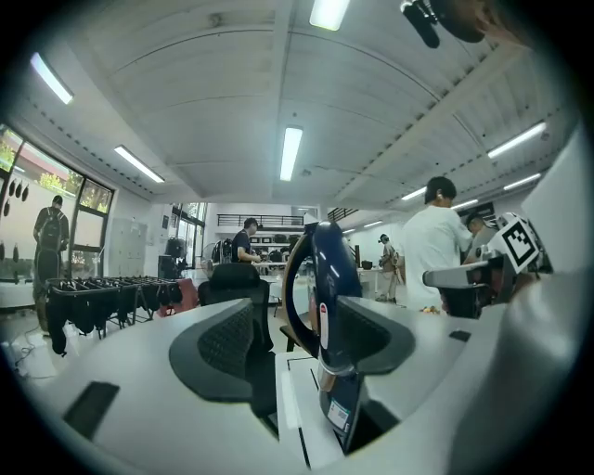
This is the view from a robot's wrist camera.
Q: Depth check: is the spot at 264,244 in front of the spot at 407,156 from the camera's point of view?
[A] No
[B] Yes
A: A
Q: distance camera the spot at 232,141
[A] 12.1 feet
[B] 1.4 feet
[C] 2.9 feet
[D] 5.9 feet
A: D
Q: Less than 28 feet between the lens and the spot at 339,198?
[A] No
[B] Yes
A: B
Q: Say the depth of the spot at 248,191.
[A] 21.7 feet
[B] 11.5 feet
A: B
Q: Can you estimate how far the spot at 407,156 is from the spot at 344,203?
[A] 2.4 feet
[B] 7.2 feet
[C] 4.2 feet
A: B
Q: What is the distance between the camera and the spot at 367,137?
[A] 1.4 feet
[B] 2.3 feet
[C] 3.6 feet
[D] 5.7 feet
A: D
